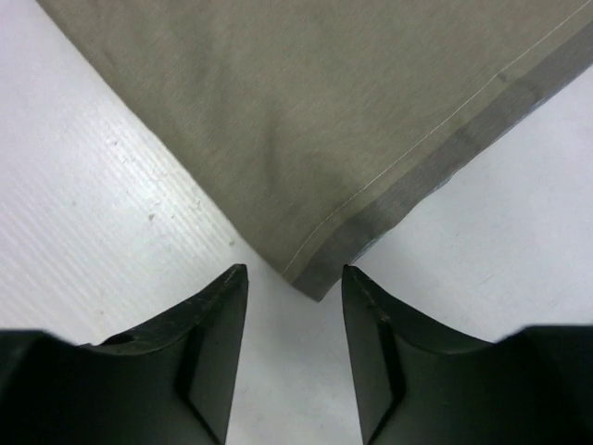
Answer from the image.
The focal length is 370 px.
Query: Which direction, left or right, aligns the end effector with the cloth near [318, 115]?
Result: The cloth near [318, 115]? right.
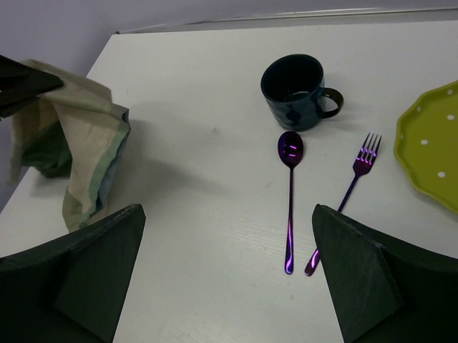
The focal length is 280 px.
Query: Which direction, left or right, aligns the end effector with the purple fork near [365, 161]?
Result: The purple fork near [365, 161]? right.
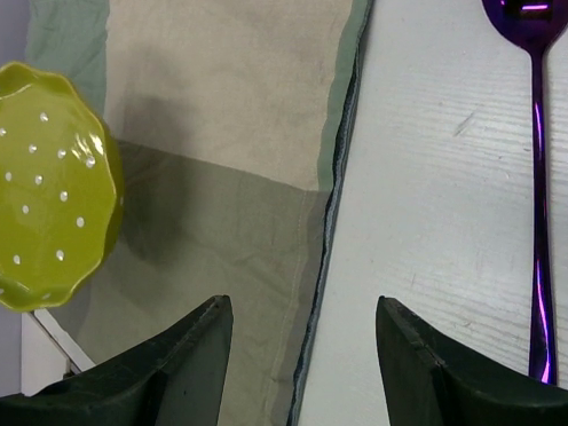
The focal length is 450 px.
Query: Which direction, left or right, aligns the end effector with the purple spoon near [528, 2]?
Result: The purple spoon near [528, 2]? right.
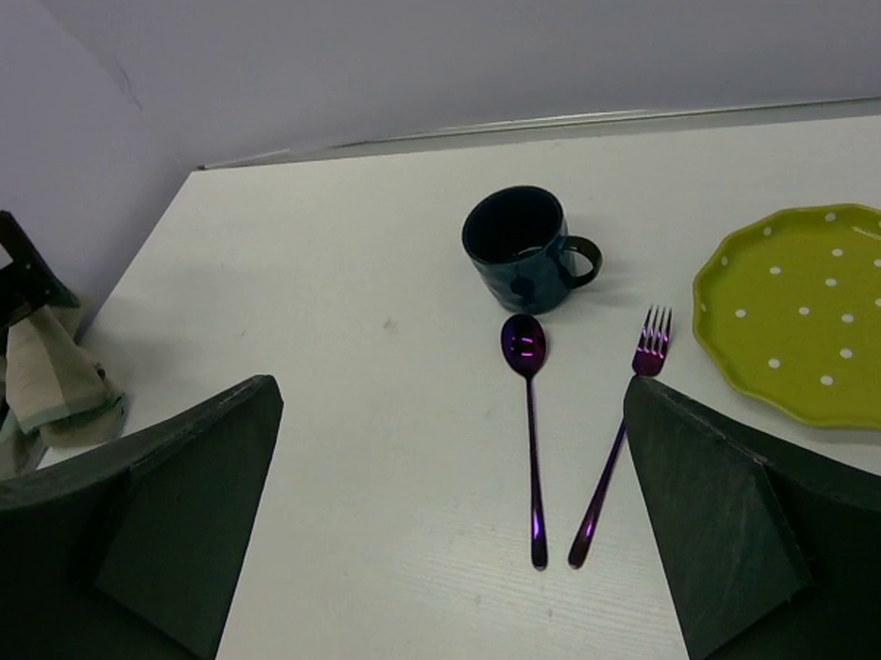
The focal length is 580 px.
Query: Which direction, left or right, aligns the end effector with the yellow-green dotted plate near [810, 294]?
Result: The yellow-green dotted plate near [810, 294]? right.
